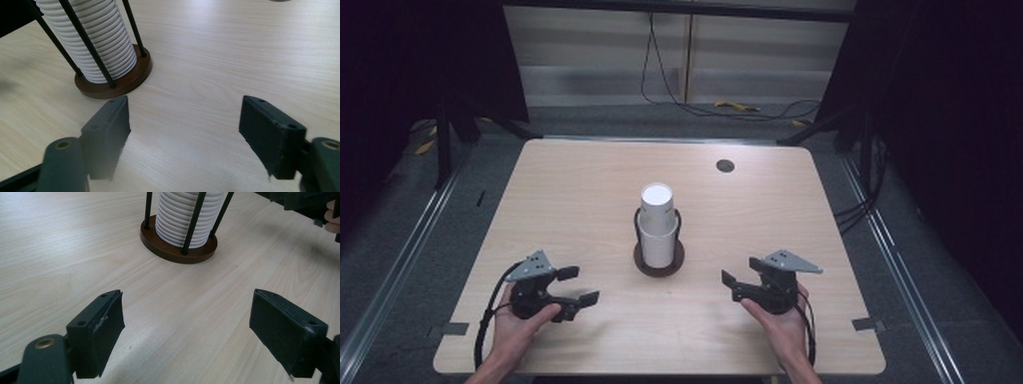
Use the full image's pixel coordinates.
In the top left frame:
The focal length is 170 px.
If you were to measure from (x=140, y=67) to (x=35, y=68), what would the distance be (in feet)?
0.661

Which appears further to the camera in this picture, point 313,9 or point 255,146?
point 313,9

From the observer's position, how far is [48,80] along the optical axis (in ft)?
0.857

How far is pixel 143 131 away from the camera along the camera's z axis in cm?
17.2

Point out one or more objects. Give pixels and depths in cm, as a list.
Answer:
- cups (96, 44): 17.9 cm

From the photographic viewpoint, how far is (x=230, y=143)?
14.9cm

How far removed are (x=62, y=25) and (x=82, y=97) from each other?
9.0 cm

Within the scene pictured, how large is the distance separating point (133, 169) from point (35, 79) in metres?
0.231

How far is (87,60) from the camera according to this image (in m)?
0.190

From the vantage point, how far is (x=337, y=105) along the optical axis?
15.6 cm

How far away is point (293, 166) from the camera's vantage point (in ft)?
0.228

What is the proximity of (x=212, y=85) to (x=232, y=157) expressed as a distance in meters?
0.084

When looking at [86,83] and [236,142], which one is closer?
[236,142]

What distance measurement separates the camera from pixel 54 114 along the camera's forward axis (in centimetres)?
21.0

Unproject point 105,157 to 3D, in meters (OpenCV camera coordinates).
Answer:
(-0.026, 0.025, 0.070)

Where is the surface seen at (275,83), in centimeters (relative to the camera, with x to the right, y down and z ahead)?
(11.2, -1.3, 18.4)

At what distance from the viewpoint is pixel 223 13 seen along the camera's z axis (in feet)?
1.017

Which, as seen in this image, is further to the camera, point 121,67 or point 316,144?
point 121,67
